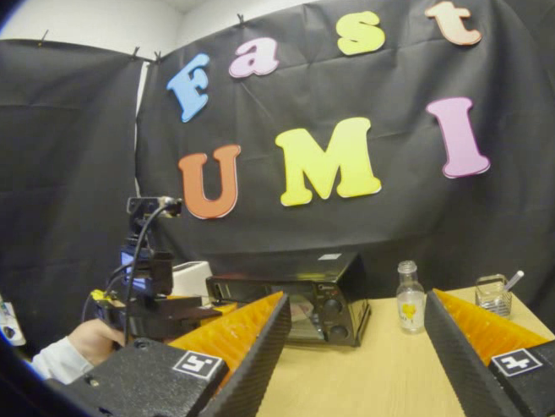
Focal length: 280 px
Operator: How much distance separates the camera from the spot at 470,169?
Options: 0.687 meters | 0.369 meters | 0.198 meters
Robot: 0.687 meters
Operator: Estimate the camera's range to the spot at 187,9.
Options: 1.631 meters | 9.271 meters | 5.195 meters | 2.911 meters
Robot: 1.631 meters
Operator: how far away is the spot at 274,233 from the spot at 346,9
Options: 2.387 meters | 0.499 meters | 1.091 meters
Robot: 1.091 meters
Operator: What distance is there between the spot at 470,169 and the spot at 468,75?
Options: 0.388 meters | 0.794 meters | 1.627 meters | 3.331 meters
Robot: 0.388 meters
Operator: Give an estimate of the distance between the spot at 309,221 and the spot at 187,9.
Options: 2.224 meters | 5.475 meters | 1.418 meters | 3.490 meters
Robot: 2.224 meters
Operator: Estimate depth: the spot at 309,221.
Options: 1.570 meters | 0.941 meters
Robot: 0.941 meters
